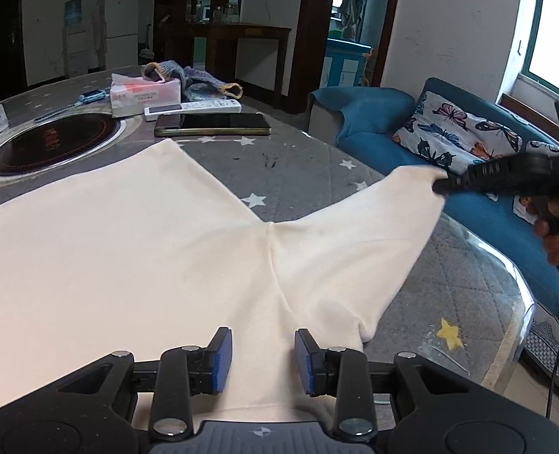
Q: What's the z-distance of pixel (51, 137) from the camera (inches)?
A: Roughly 15.8 in.
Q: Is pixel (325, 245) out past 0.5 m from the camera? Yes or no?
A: No.
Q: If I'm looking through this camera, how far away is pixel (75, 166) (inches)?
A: Roughly 12.7 in.
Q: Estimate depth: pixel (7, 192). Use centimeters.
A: Roughly 26.7 cm.
